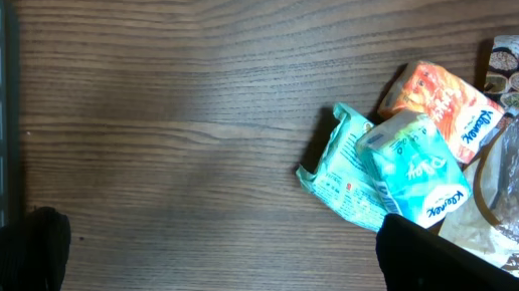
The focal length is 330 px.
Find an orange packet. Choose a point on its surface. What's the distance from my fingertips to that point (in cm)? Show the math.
Where the fingertips would meet: at (217, 227), depth ≈ 9.5 cm
Orange packet: at (430, 91), depth ≈ 25.1 cm
Forward = object depth - fingertip depth = 25.1 - 9.5 = 15.6 cm
Right of the fingertips ≈ 16.4 cm
Down from the fingertips ≈ -5.0 cm
Straight-line distance = sqrt(forward^2 + right^2 + down^2) = sqrt(15.6^2 + 16.4^2 + (-5.0)^2) = 23.2 cm
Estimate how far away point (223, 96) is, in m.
0.269
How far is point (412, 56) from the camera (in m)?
0.276
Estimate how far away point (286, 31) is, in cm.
27.1
